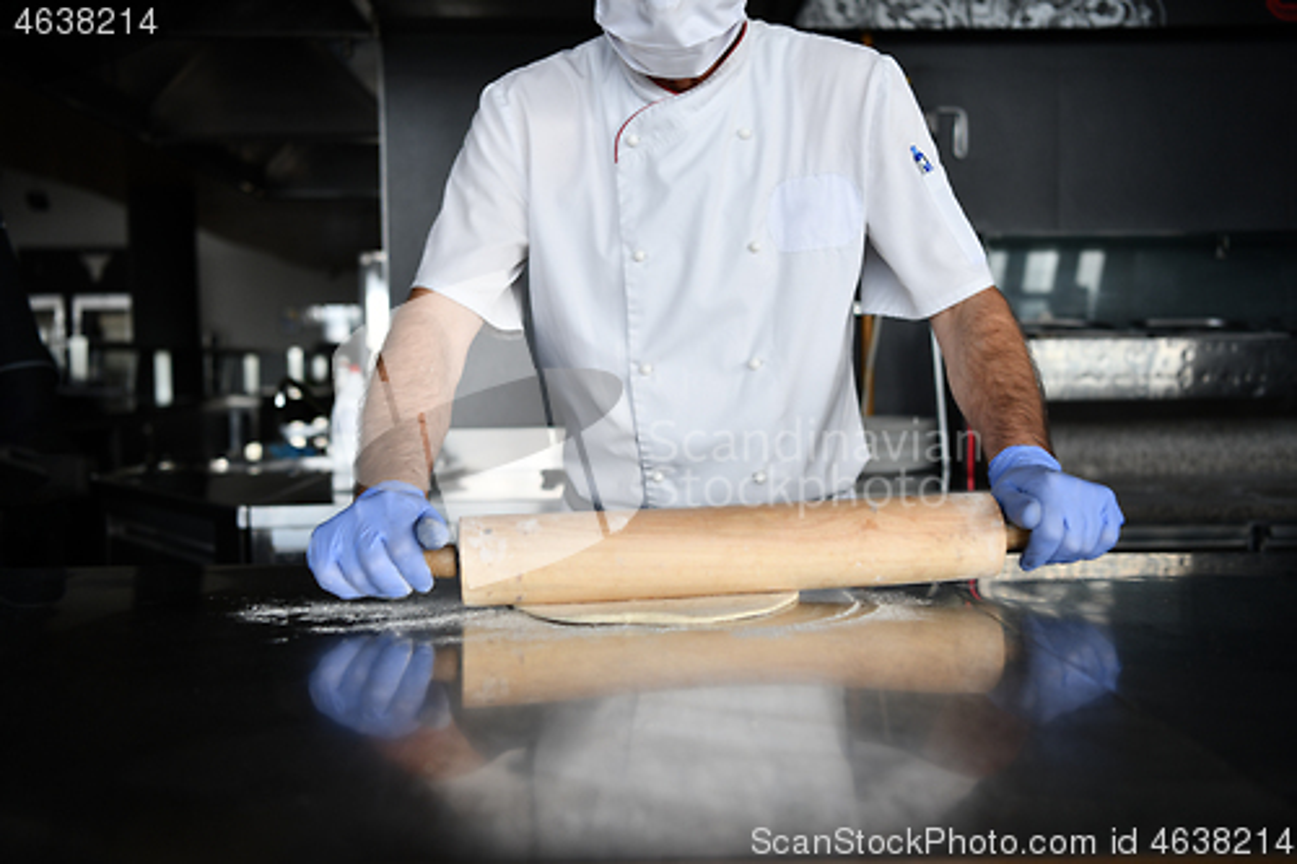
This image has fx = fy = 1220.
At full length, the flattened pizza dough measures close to 0.246 metres.
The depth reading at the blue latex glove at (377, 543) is 1.040 metres.
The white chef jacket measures 0.545 metres across.
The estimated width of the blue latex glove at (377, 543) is 0.119 metres.
